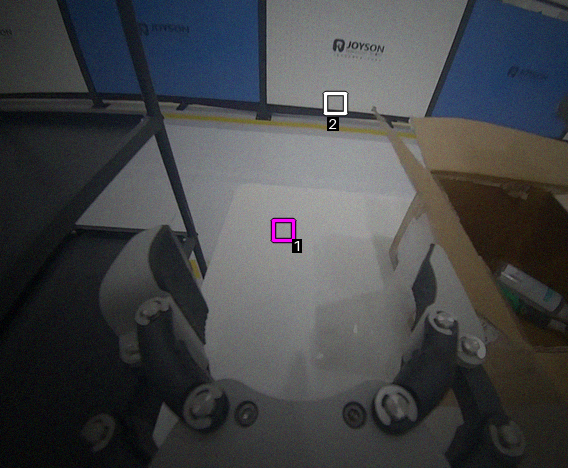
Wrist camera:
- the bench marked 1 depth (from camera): 459 mm
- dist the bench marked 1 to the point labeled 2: 2201 mm
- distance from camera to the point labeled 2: 2261 mm
